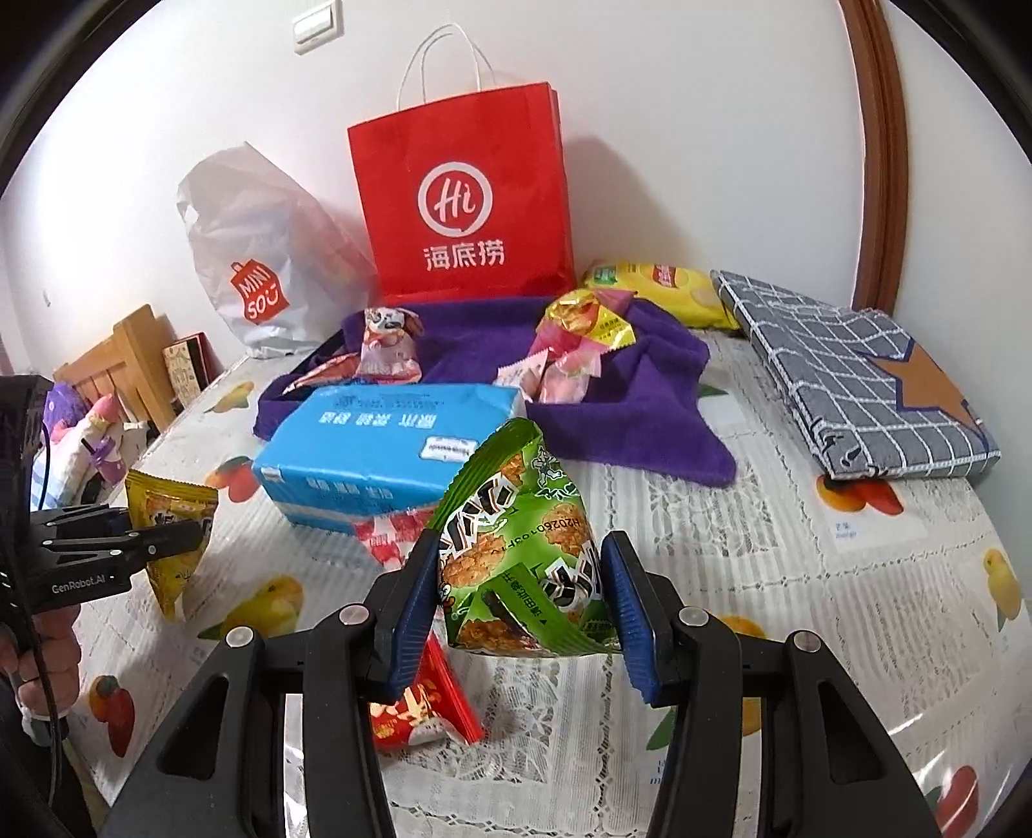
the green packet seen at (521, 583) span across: 1.6 in
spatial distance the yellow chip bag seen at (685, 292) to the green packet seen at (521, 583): 16.2 in
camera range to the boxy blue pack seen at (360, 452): 7.6 in
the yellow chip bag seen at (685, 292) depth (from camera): 15.7 in
